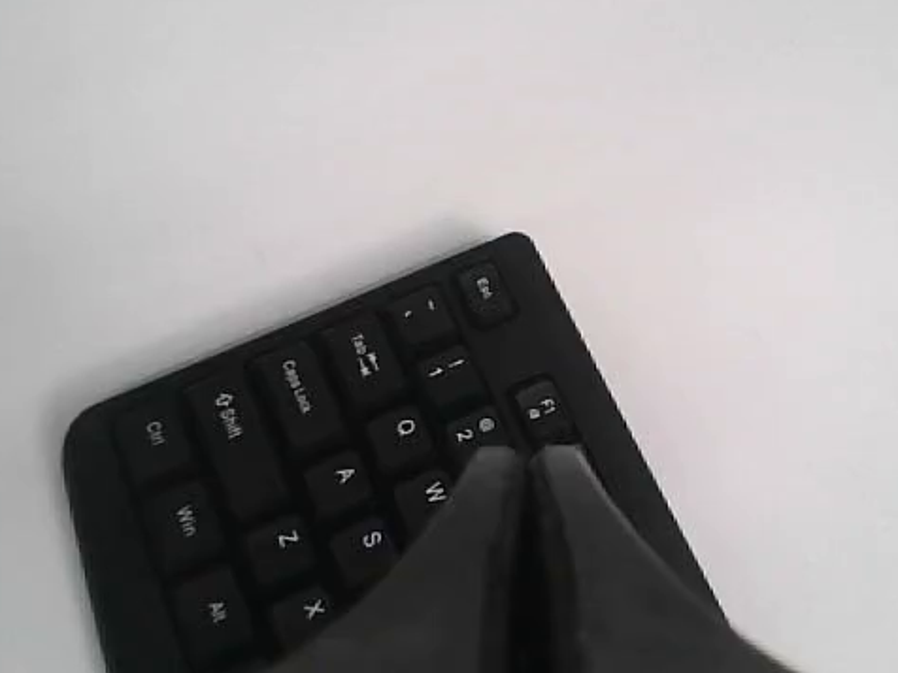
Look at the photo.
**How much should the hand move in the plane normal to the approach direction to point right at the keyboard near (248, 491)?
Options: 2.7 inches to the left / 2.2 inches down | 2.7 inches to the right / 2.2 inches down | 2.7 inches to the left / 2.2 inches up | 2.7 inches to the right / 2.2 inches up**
2.7 inches to the left / 2.2 inches down

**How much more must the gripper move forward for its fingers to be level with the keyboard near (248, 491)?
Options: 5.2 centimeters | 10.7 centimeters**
10.7 centimeters

